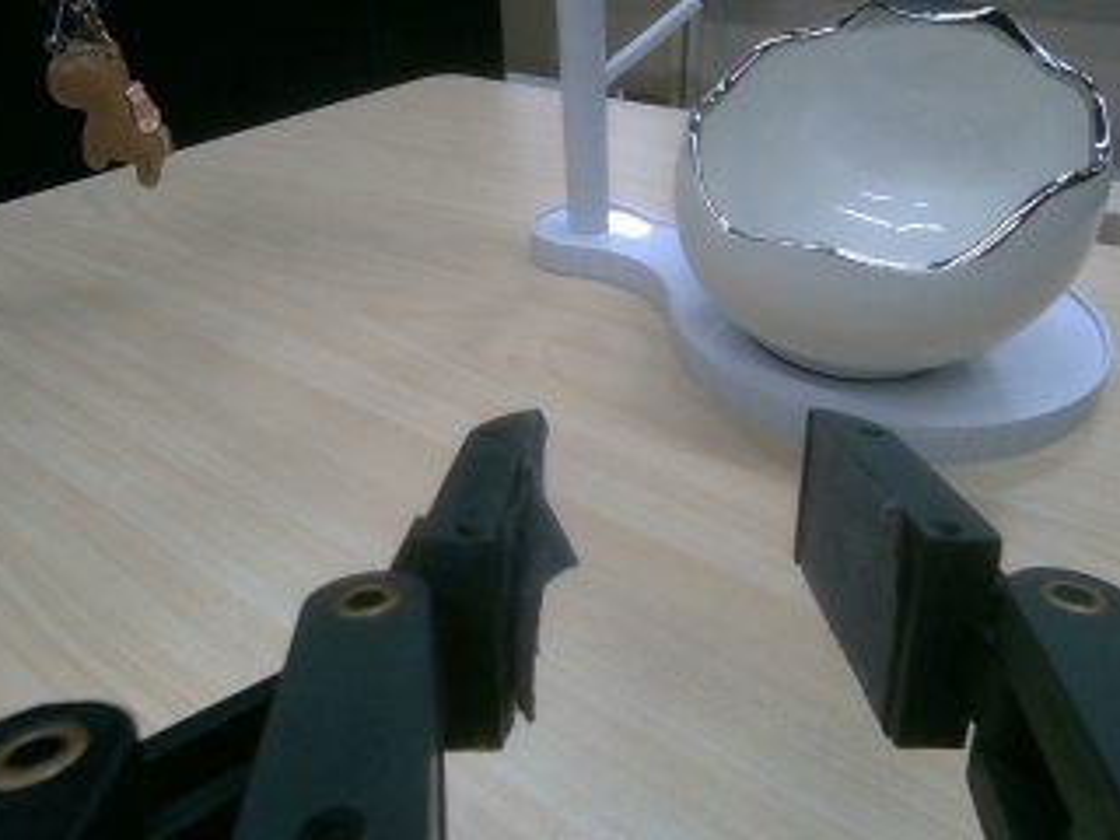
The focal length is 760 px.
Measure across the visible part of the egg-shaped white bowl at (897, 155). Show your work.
Real size ≈ 12.2 cm
Edges: (677, 189), (1107, 189)
Size in the image = 1107 - 677 = 430 px
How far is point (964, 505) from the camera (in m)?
0.077
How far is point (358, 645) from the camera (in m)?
0.062
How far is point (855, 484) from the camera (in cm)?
8.6
